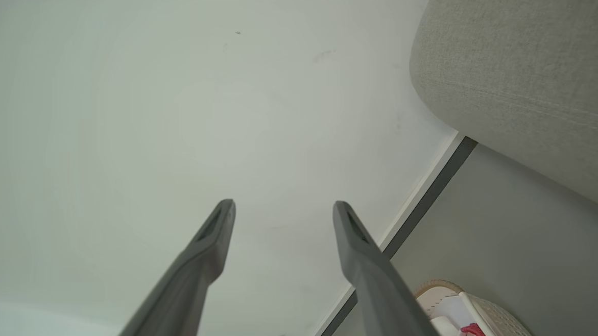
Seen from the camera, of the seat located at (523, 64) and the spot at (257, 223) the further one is the spot at (257, 223).
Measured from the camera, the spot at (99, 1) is 438 mm away.
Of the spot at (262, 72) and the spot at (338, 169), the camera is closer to the spot at (262, 72).
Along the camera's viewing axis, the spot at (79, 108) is 505 mm out.
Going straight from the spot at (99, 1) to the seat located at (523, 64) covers 630 mm.
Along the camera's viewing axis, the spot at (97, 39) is 461 mm out.
